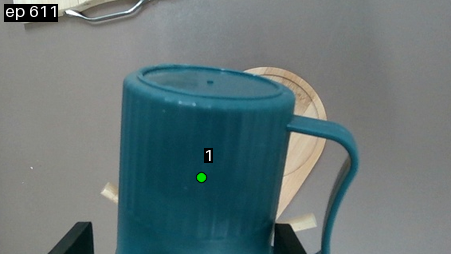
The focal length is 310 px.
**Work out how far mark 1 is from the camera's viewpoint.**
The range from the camera to mark 1 is 0.114 m.

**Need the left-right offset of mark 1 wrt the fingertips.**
With respect to the gripper tips, the lateral displacement of mark 1 is 0.010 m to the right.

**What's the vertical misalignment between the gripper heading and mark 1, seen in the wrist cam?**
Measured in the wrist cam image, mark 1's vertical distance from the end effector's aim line is 0.047 m up.

